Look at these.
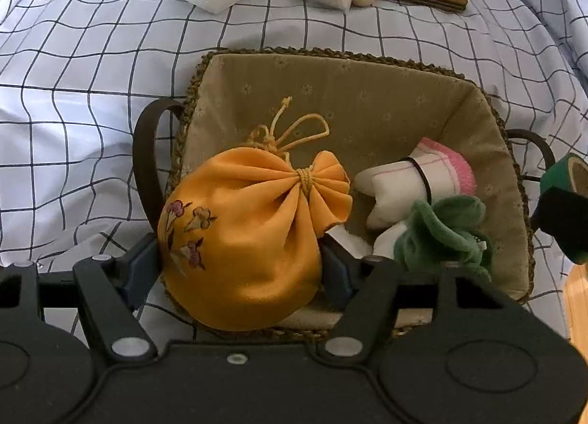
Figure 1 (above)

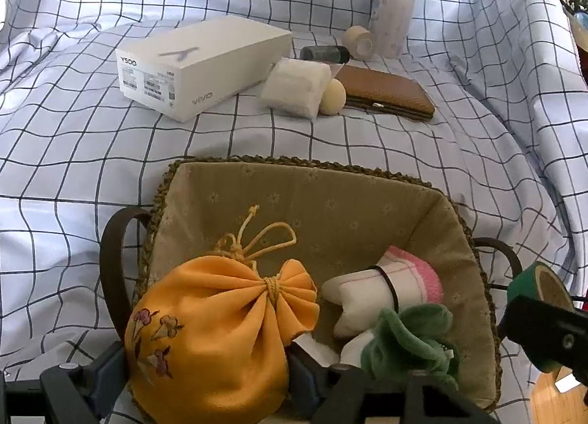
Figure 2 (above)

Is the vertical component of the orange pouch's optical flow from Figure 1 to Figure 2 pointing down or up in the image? Down
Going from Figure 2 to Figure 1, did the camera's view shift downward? Yes
